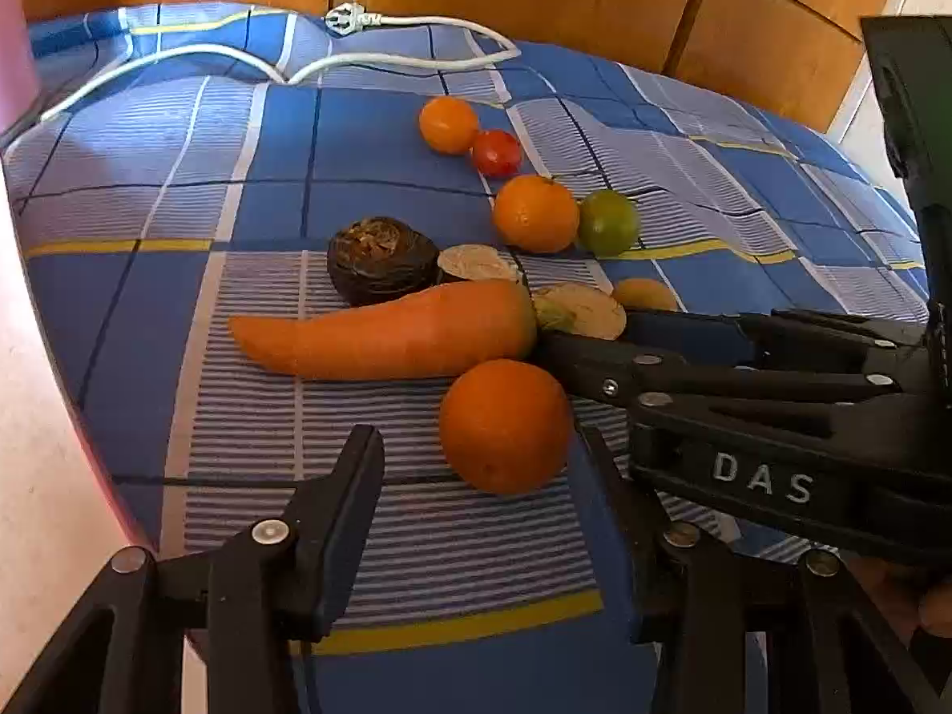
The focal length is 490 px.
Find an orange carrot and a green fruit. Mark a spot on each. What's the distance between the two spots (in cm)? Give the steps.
Orange carrot: at (444, 330), depth ≈ 14.2 cm
Green fruit: at (608, 218), depth ≈ 22.7 cm
Difference across the image ≈ 8.8 cm
Depth difference = 22.7 − 14.2 = 8.5 cm
Straight-line distance = √(difference across the image² + depth difference²) = √(8.8² + 8.5²) = 12.2 cm
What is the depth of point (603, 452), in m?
0.103
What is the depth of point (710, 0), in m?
0.447
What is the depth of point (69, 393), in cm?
12.5
